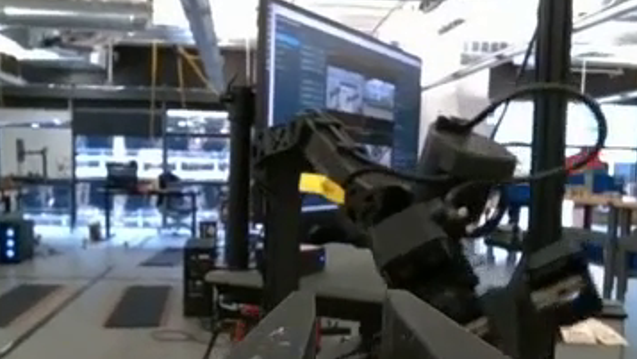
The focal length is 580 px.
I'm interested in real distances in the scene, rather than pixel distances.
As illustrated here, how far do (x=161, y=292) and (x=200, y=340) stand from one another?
4.056 feet

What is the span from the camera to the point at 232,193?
1.253 meters

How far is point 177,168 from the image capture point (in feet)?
19.345

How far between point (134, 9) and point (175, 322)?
2.683 metres

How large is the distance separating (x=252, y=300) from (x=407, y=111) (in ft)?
2.394

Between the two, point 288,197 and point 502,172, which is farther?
point 288,197

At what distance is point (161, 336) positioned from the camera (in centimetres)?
357.7

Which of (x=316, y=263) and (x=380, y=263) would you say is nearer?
(x=380, y=263)

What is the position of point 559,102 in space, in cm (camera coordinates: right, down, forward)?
(31.1, -9.8, 77.2)

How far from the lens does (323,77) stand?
49.04 inches

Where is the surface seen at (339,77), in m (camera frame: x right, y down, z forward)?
(0.045, -0.222, 1.302)

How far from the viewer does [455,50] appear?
18.219ft

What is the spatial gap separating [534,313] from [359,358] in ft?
0.386

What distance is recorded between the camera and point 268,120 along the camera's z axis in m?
1.096

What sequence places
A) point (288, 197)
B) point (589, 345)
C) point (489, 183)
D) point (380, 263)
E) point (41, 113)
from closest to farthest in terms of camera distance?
point (380, 263)
point (489, 183)
point (288, 197)
point (589, 345)
point (41, 113)

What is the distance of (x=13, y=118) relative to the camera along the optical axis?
572.7 cm

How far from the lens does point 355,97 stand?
4.463 feet

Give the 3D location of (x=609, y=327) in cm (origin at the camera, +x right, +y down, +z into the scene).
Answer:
(56.4, 28.9, 112.4)

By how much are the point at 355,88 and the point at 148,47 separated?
16.915 ft

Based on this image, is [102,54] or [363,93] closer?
[363,93]

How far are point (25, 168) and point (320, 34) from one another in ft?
17.546

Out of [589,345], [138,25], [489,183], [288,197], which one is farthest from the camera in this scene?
[138,25]

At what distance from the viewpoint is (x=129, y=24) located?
16.422 feet
